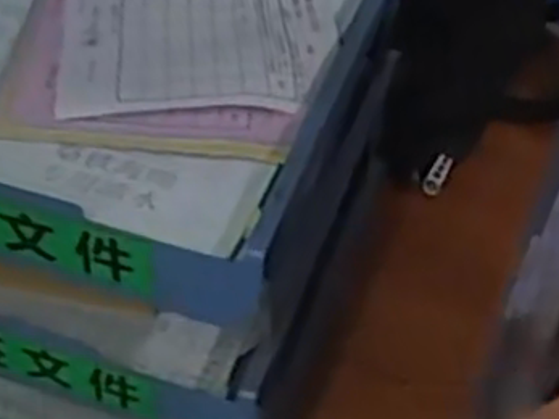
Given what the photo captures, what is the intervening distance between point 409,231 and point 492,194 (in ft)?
0.346

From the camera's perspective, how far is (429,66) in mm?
820

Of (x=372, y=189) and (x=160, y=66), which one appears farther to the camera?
(x=372, y=189)

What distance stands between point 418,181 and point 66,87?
0.361 meters

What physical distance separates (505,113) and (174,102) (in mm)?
431

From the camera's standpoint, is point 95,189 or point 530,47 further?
point 530,47

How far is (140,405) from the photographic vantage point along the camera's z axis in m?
0.509

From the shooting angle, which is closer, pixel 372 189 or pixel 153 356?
pixel 153 356

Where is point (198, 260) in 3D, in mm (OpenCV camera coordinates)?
(-33, 21, 427)

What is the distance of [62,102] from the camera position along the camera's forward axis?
49.6 cm

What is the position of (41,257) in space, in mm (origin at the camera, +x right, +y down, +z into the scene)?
(-106, 21, 457)

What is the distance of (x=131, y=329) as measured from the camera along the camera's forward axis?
55.9 cm

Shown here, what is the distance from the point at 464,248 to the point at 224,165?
0.354 m

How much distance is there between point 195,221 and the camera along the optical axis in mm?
457

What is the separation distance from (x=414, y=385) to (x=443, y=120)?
0.243m

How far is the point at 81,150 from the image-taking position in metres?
0.483

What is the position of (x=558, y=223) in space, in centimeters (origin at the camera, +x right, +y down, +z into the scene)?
(35.5, 1.7, 135.7)

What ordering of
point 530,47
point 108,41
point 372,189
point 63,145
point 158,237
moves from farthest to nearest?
point 530,47 > point 372,189 > point 108,41 > point 63,145 > point 158,237

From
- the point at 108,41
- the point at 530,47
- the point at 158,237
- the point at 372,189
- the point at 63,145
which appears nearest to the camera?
the point at 158,237

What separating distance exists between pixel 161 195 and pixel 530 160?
47.4cm

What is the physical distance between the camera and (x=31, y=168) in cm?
46.9

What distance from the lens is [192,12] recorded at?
553 millimetres

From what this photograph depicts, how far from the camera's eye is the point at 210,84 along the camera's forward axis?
0.500 meters
